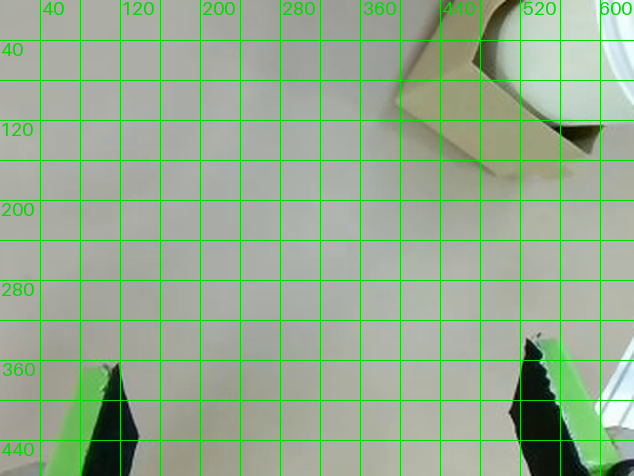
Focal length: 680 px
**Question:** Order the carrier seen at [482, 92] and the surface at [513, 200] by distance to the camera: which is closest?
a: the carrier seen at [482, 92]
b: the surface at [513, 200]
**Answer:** a

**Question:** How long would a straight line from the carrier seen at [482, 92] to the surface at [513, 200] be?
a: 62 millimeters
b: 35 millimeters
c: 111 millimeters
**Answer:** c

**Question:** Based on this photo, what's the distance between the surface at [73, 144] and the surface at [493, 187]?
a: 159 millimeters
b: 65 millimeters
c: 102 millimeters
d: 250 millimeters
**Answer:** d

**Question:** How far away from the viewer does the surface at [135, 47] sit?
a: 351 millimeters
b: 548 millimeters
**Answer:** a

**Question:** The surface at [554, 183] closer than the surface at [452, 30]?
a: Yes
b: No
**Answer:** b

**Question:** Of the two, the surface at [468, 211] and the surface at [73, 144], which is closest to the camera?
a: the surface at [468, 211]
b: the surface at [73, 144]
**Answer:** b

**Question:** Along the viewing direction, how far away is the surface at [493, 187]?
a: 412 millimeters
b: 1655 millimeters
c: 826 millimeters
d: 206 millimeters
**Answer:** a

